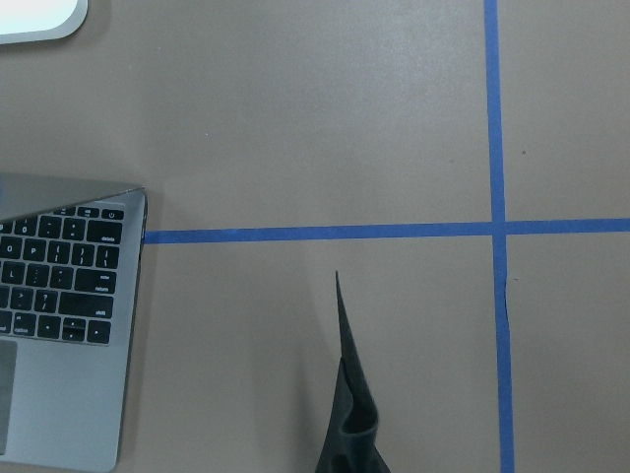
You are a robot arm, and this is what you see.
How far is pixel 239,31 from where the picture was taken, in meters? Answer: 0.357
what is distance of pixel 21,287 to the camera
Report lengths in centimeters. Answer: 34.6
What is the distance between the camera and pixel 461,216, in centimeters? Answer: 34.0
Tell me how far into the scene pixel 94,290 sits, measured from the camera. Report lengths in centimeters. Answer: 34.2
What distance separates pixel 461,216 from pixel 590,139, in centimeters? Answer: 11.2
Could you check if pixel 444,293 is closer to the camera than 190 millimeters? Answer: no
